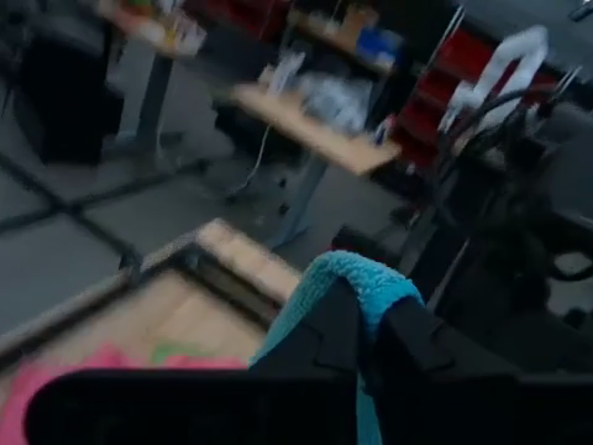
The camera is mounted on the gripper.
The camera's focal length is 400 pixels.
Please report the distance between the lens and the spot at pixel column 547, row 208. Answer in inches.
7.7 in.
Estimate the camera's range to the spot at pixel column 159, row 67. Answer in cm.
255.6 cm.
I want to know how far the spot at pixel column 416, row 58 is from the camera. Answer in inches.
125.7 in.
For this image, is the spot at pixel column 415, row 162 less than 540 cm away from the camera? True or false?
True.
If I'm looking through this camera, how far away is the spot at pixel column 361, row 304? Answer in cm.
8.5 cm.
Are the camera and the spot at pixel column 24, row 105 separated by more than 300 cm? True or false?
False.
